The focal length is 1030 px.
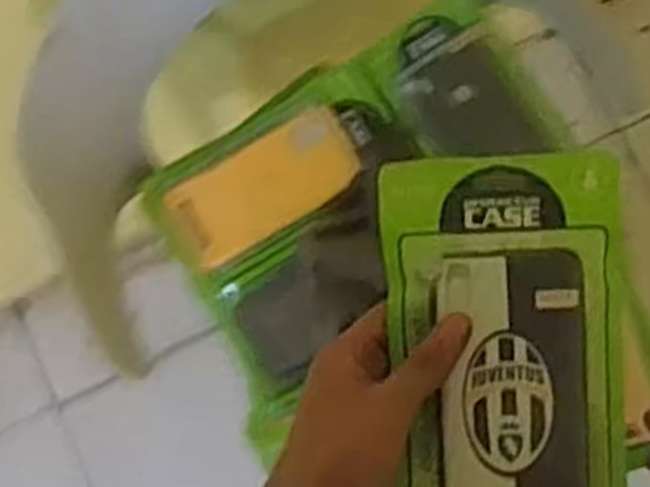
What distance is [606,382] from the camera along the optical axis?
18.62 inches

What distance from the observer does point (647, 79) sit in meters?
1.462

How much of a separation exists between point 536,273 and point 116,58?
1.546 feet

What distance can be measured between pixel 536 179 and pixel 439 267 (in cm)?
6.2

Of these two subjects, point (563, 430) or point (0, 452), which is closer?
point (563, 430)

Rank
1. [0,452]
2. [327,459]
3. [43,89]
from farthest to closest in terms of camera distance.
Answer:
[0,452]
[43,89]
[327,459]

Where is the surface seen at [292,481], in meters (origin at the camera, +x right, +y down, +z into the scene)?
(-0.014, 0.102, 0.439)

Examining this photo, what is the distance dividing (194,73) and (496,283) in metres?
0.705

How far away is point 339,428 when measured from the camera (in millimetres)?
440

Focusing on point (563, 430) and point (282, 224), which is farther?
point (282, 224)

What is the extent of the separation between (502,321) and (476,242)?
0.040 meters

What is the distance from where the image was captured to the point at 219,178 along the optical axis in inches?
34.36

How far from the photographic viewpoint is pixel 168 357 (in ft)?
4.955

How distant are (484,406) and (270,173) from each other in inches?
17.10

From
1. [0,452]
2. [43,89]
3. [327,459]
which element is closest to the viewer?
[327,459]

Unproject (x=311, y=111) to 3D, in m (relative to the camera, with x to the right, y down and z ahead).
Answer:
(-0.010, -0.111, 0.876)

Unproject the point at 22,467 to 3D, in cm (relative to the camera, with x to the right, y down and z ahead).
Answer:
(-42.1, 31.5, 148.5)

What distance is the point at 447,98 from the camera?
85.6 centimetres

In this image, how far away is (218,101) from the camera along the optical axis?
1150 mm

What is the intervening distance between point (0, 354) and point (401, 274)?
113.7cm

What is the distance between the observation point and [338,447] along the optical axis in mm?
440

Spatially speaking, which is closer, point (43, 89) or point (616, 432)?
point (616, 432)

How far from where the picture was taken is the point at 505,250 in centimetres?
47.7
